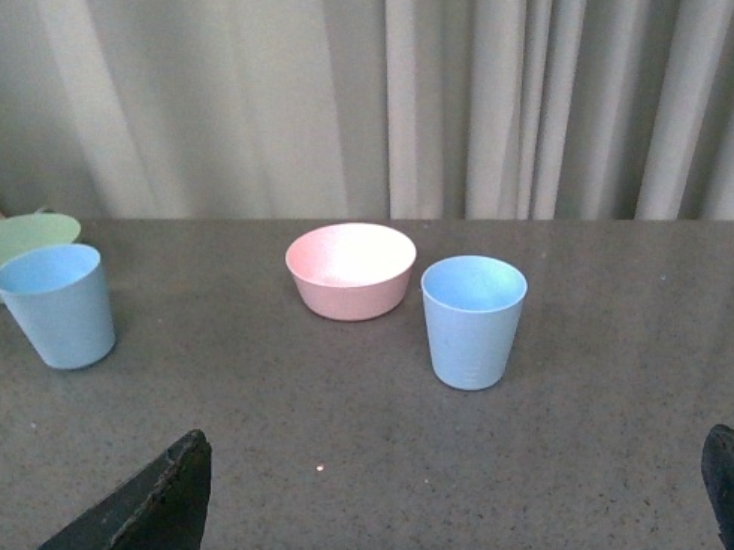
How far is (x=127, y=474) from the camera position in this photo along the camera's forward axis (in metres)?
0.399

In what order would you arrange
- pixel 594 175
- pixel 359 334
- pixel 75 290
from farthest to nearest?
pixel 594 175 > pixel 359 334 > pixel 75 290

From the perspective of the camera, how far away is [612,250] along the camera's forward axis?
644 mm

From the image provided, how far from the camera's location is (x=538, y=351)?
0.492 meters

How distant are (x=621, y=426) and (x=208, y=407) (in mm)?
305

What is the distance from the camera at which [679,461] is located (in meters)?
0.380

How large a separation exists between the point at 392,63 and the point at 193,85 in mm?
226

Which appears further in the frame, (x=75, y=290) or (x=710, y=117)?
(x=710, y=117)

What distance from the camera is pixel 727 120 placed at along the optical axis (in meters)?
0.648

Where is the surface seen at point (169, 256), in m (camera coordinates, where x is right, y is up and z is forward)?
(-0.216, 0.020, 0.671)

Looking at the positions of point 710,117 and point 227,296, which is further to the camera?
point 710,117

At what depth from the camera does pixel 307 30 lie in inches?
24.54

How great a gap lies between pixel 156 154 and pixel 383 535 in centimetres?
53.7

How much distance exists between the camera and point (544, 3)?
56.6 cm

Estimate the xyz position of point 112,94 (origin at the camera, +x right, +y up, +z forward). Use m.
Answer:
(-0.276, 0.196, 0.678)

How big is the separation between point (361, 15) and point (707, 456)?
23.64 inches

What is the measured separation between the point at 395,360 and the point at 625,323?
0.215m

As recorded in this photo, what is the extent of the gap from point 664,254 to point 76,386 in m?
0.587

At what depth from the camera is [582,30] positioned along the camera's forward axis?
1.968 ft

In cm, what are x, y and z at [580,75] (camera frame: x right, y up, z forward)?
(22.7, 21.1, 62.8)

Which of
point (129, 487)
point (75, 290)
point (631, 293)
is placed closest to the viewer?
point (129, 487)

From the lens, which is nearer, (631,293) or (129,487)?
(129,487)

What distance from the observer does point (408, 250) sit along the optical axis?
22.30 inches
